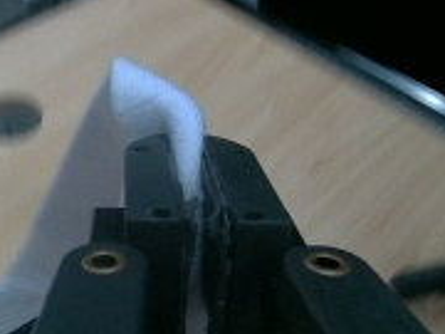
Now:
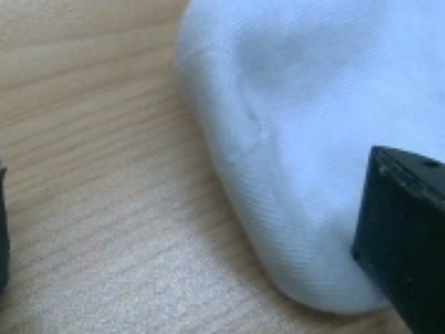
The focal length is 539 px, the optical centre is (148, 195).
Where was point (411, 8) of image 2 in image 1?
out of view
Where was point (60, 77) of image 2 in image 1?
out of view
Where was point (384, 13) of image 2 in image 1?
out of view
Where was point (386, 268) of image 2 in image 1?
on the gripper
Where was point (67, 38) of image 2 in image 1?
out of view
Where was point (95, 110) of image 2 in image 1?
out of view
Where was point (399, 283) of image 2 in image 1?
on the gripper
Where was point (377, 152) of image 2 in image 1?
on the gripper
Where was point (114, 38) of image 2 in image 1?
out of view
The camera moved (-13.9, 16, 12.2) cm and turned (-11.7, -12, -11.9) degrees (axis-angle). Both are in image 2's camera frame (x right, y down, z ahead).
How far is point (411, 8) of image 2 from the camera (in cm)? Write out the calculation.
Match in image 1: out of view, so can't triangulate
Depth by eye ≈ 12.2 cm
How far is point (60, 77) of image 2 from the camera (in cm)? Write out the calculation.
Match in image 1: out of view, so can't triangulate
Depth by eye ≈ 12.3 cm
